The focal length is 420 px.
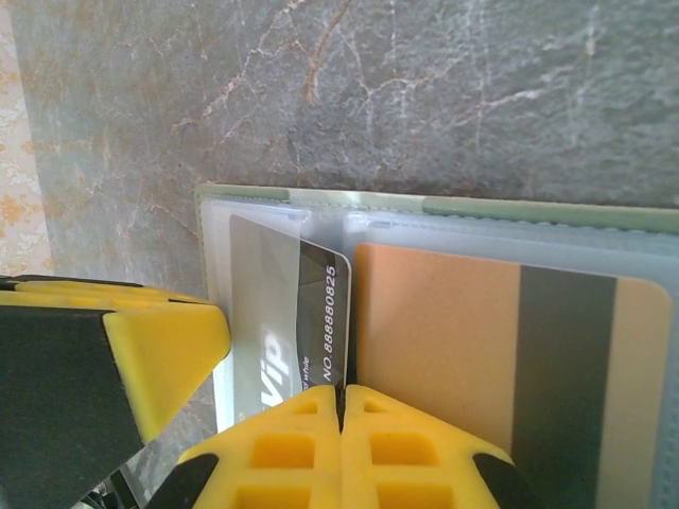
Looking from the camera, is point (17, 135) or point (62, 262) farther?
point (17, 135)

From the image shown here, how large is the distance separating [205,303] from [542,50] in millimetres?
120

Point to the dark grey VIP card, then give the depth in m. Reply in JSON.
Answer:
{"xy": [324, 318], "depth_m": 0.093}

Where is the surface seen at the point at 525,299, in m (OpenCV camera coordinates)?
(0.029, 0.008, 0.065)

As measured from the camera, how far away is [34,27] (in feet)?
0.982

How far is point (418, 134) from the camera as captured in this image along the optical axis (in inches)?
3.20

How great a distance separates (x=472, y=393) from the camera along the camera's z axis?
7.4 centimetres

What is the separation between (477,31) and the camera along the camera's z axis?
69mm

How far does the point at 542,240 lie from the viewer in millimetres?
64

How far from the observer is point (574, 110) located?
0.200 feet

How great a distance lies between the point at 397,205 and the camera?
0.086 meters

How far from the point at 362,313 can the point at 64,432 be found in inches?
2.98

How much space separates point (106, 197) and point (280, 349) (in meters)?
0.192

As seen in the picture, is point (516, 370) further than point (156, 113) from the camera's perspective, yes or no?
No

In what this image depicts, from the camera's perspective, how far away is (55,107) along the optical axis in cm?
30.1

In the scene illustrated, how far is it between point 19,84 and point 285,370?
0.509 meters

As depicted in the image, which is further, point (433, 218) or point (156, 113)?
point (156, 113)

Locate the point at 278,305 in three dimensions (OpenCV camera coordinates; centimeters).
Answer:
(-1.7, 1.5, 11.0)
